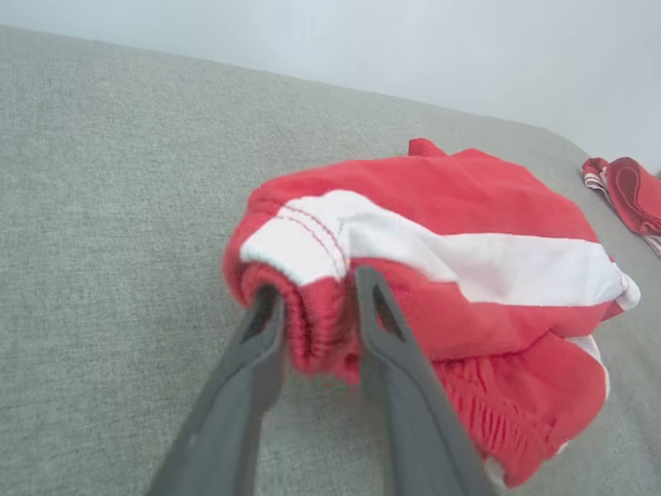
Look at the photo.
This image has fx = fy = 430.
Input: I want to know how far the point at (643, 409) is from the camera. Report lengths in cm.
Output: 26.7 cm
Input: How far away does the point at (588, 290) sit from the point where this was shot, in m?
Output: 0.248 m
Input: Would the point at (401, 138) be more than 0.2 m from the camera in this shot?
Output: Yes
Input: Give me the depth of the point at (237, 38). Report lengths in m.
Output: 0.502 m
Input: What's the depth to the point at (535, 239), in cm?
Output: 22.5 cm
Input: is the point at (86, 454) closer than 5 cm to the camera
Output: No
